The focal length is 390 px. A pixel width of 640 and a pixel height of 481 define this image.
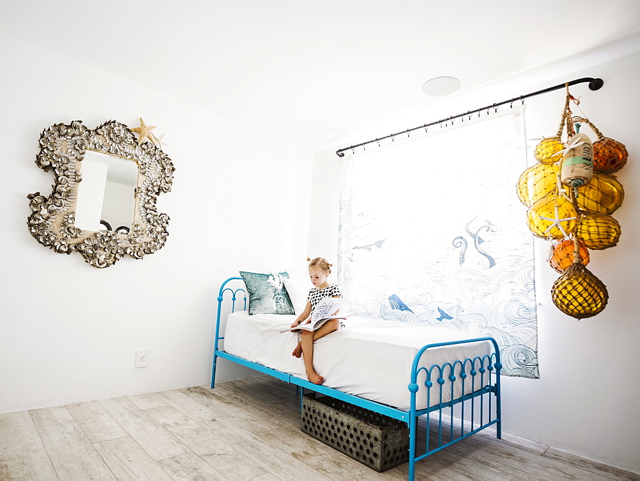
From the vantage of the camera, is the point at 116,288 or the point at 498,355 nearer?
the point at 498,355

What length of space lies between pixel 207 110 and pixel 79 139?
114cm

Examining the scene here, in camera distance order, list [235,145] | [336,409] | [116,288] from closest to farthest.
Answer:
1. [336,409]
2. [116,288]
3. [235,145]

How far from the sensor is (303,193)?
4352 mm

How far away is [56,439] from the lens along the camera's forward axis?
2146 millimetres

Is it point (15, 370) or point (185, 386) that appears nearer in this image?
point (15, 370)

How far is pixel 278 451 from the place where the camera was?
214cm

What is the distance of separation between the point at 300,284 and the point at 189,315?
3.28ft

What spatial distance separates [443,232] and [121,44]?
2.61 metres

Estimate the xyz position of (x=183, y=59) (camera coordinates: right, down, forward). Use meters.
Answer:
(-0.96, -1.27, 2.73)

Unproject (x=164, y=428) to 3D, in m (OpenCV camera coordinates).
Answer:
(-0.96, 1.15, 2.38)

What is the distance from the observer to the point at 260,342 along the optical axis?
9.54 ft

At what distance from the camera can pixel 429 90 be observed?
2928mm

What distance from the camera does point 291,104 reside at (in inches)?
132

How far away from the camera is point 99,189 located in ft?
9.46

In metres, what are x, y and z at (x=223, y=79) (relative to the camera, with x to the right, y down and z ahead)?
(-0.74, -1.24, 2.98)

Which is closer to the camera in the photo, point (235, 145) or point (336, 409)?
point (336, 409)

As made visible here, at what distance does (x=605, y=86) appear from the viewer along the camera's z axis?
2424 mm

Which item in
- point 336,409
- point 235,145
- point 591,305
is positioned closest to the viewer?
point 591,305

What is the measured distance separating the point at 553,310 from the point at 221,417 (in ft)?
7.47

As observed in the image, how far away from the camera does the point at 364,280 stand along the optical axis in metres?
3.44

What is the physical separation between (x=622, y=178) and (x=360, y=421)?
2062mm

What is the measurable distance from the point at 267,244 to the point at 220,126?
4.03ft
